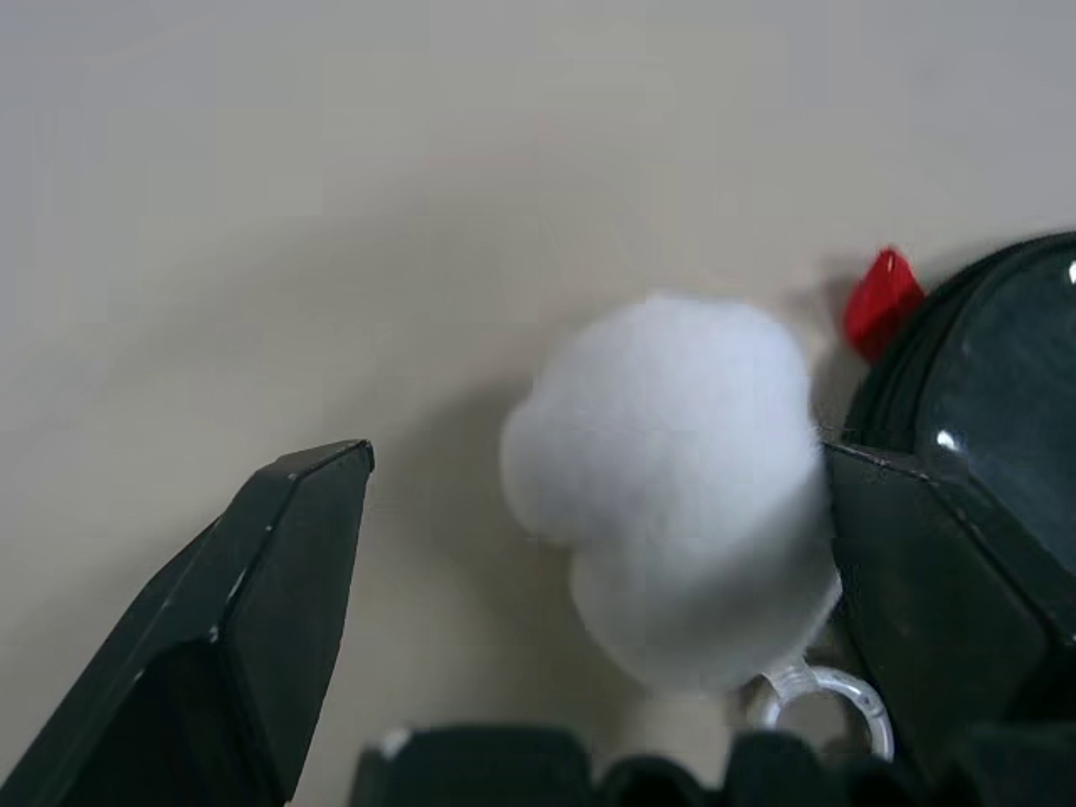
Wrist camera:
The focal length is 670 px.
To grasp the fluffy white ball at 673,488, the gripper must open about 4.5 cm.
